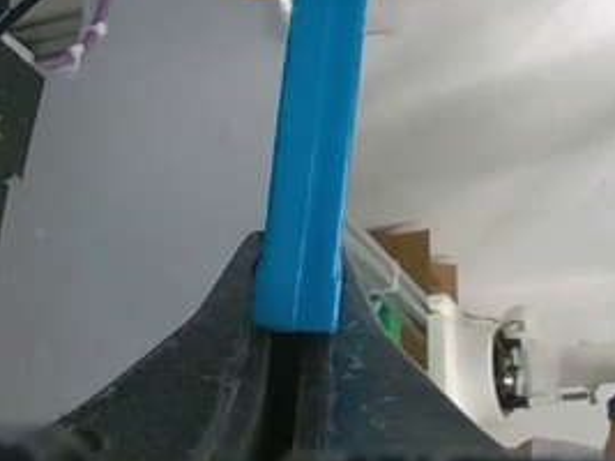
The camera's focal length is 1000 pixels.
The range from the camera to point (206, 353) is 10.0cm.
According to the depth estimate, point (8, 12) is 50.9cm from the camera.
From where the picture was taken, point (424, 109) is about 158.3cm away.
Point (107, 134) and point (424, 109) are 101.5cm apart.
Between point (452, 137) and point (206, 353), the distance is 160.3cm.
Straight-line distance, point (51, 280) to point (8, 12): 14.8cm.
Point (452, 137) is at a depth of 167.3cm.
